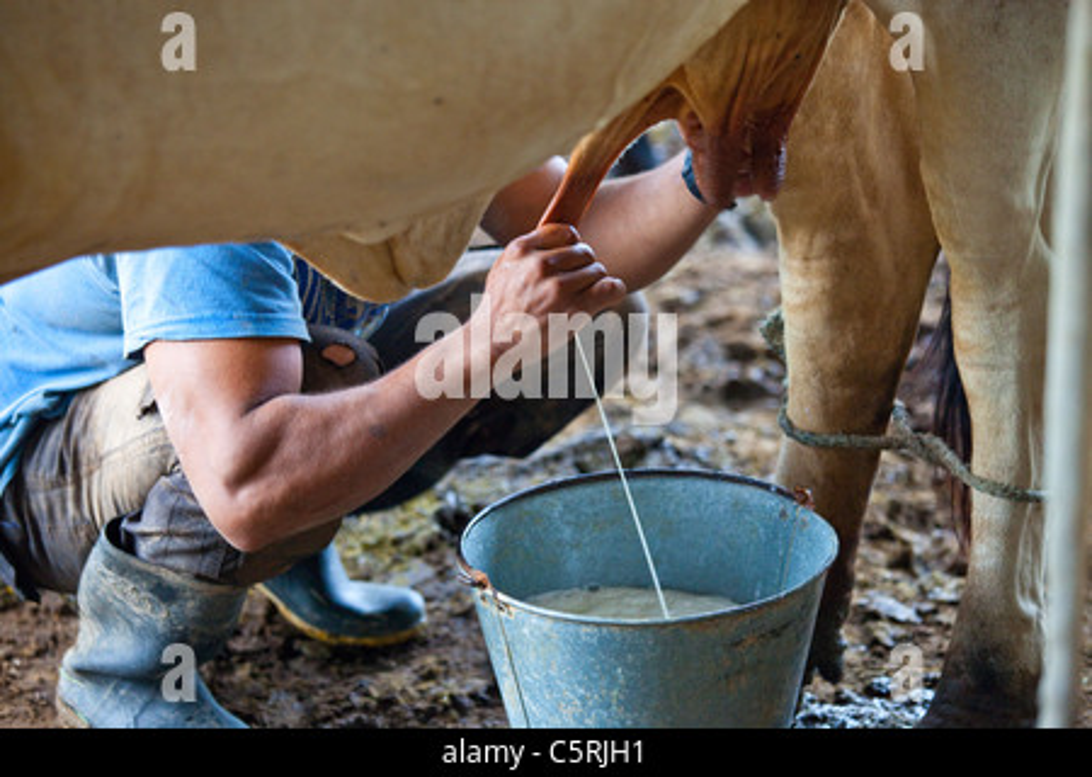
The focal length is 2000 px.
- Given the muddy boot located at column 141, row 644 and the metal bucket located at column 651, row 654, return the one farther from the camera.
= muddy boot
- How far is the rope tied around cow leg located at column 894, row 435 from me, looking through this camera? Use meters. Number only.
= 1.76
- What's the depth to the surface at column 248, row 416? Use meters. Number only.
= 1.56
